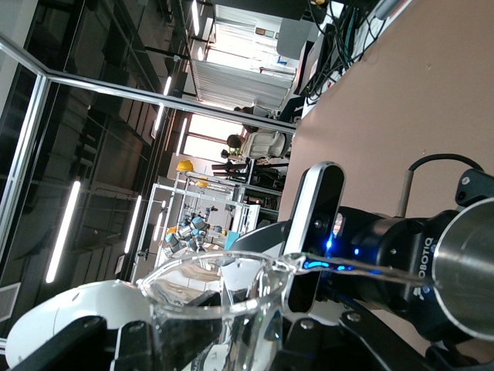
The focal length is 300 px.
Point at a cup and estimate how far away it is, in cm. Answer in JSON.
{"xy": [230, 332], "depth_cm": 10.3}
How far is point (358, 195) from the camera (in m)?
0.594
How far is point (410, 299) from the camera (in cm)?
16.4
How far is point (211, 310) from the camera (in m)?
0.101
